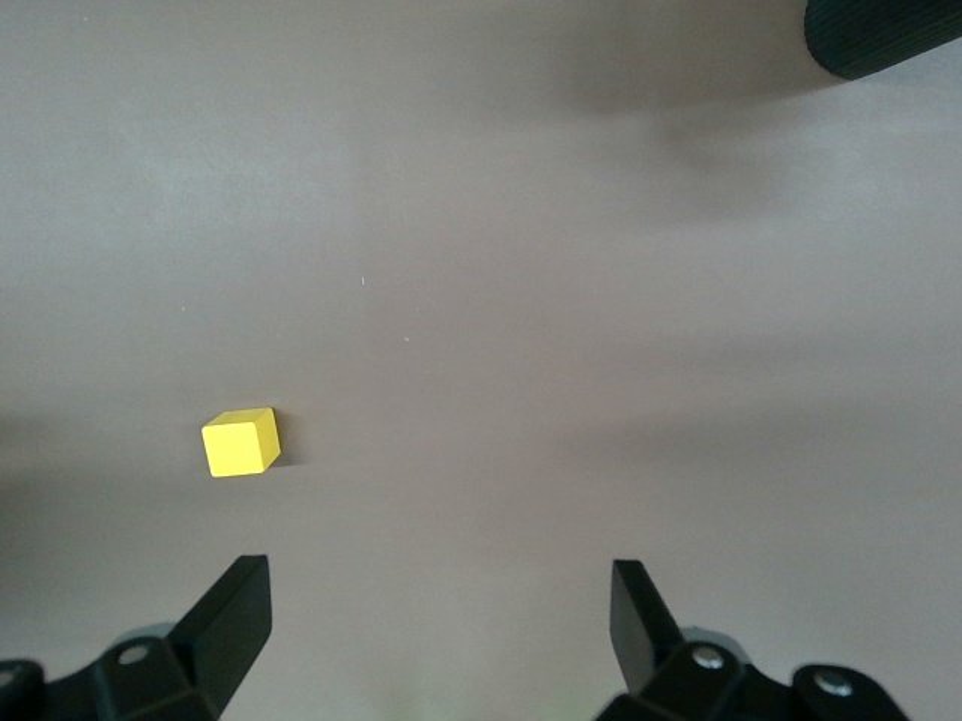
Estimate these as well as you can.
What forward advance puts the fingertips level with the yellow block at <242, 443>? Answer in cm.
35.1 centimetres
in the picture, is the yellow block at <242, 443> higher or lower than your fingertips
higher
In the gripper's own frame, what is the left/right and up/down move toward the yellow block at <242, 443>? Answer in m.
left 0.202 metres / down 0.053 metres
